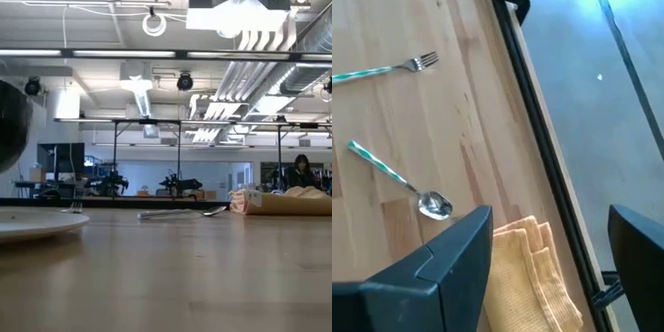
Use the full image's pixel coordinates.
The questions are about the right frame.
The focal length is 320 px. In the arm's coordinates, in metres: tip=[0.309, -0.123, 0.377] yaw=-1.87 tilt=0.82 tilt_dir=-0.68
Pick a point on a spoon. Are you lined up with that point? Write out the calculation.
Spoon: pixel (398, 177)
Where the gripper would land if lowered vertically: (432, 272)
Error right in the image ~ -0.064 m
Error up in the image ~ 0.129 m
Image right, in the arm's axes = (cos(yaw), sin(yaw)) = (cos(-1.87), sin(-1.87)) = (-0.295, -0.956)
Image up, in the arm's axes = (-sin(yaw), cos(yaw)) = (0.956, -0.295)
Move = error right * image right + error up * image up = -0.064 * (-0.295, -0.956) + 0.129 * (0.956, -0.295) = (0.142, 0.023) m
Goal = tip + move = (0.309, -0.123) + (0.142, 0.023) = (0.451, -0.100) m
Distance to move = sqrt(0.142**2 + 0.023**2) = 0.144 m
Lined up (within 0.02 m)? 0.144 >= 0.02, so no
